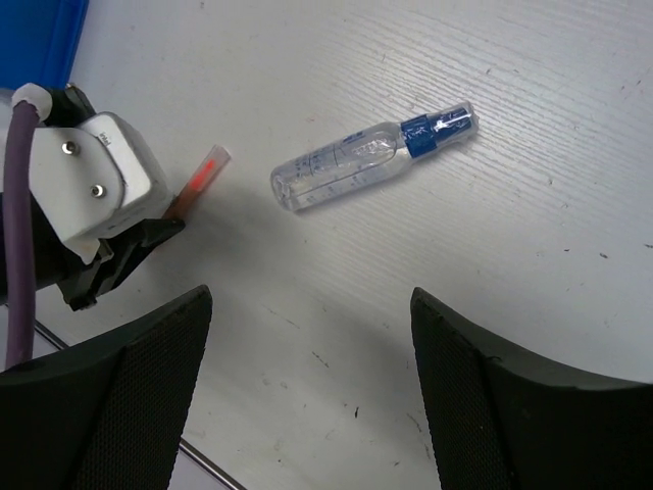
The forward offset of the blue tray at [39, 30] from the gripper's fingertips along the approach axis is 10.2 inches.
Only counting the approach direction, the blue-capped tube is forward of the fingertip plane by 4.6 inches.
Seen from the wrist camera, the blue tray is offset from the fingertips by 9.0 inches to the left.
